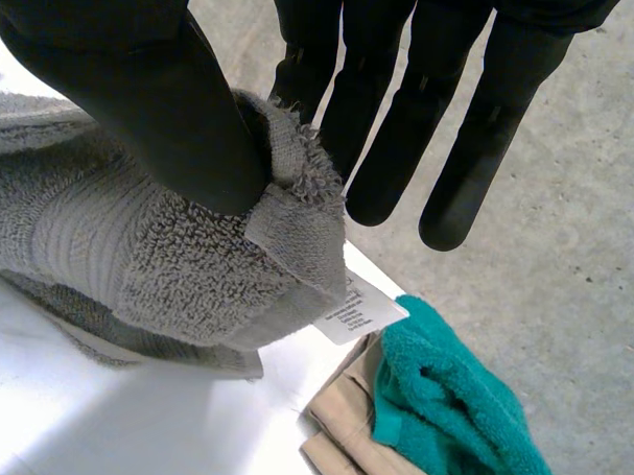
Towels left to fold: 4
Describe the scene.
A black robotic hand pinches the edge of a grey terry towel with a white care label, over a white surface. Below it, a teal cloth lies with some tan fabric. Bare, speckled grey floor fills the background.
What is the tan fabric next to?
The teal cloth
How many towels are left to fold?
There are 4 towels left to fold.
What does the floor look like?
Grey, speckled concrete
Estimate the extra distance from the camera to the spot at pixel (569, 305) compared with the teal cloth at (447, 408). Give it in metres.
Close to 0.332 metres.
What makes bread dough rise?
Gas produced by yeast
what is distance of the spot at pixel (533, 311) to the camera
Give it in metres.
That's 0.630 metres.
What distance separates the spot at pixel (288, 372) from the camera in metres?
I'd estimate 0.353 metres.
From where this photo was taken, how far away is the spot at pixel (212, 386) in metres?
0.293 metres.
